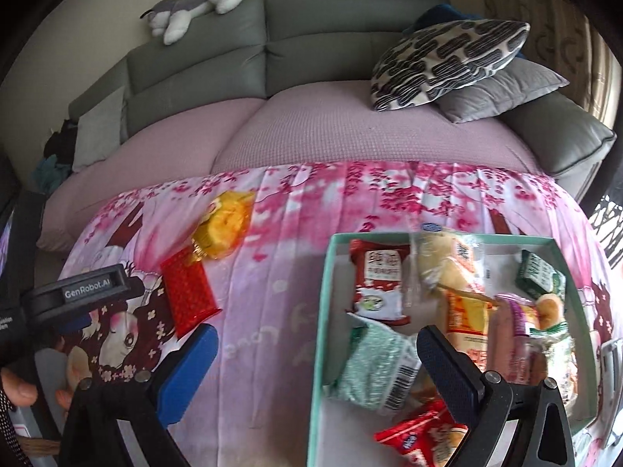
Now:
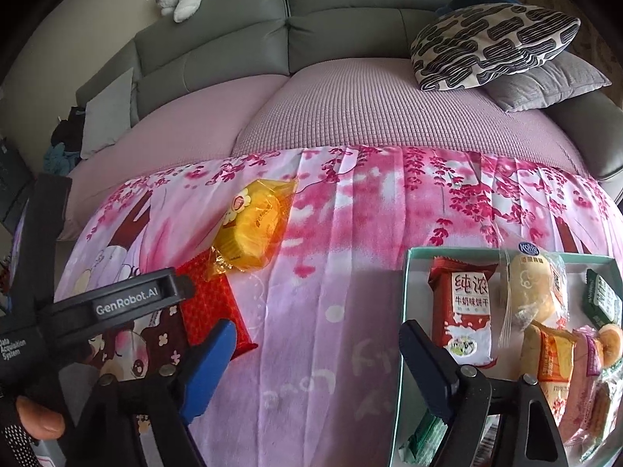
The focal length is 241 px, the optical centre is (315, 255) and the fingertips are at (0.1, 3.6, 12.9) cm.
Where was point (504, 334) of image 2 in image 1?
[413, 295]
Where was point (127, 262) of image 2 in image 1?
[123, 258]
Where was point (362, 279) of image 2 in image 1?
[302, 261]
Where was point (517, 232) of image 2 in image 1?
[443, 222]
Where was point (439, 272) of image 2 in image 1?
[357, 251]
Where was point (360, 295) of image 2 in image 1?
[300, 272]
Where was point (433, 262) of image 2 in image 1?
[350, 244]
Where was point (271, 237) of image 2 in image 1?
[236, 233]
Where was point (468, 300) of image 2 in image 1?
[379, 270]
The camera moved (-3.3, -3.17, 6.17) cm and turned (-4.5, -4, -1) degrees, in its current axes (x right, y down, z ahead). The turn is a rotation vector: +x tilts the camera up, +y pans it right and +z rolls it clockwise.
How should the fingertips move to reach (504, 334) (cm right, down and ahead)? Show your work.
Match in image 1: (413, 295)
Lens distortion: too large to triangulate
Estimated depth ≈ 11.5 cm
Right of the camera ≈ 12.4 cm
Down from the camera ≈ 5.2 cm
From the fingertips = (right, down, depth) - fingertips = (12.4, 5.2, 11.5) - (0.1, 3.6, 12.9) = (12.3, 1.6, -1.4) cm
Between the fingers? no
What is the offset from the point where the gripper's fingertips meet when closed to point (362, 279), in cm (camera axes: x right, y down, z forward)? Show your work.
Match in image 1: (302, 261)
Lens distortion: small
Without the rotation = (302, 261) rotated by (4.5, 4, 1) degrees = (319, 242)
Shift in x = 319 - 362 = -43 px
Pixels from centre = 319 - 315 = 4 px
Depth = (focal length * move right - pixels from centre * move ahead) / shift = (241 * (-3.3) - 4 * 6.17) / (-43) = (-795.3 - 24.68) / (-43) = -819.98 / (-43) = 19.1 cm
Right of the camera = (x - centre x) * depth / focal length = (362 - 315) * 19.1 / 241 = 3.7 cm
Down from the camera = (y - centre y) * depth / focal length = (279 - 255) * 19.1 / 241 = 1.9 cm
From the fingertips = (right, down, depth) - fingertips = (3.7, 1.9, 19.1) - (0.1, 3.6, 12.9) = (3.6, -1.7, 6.2) cm
Between the fingers? no
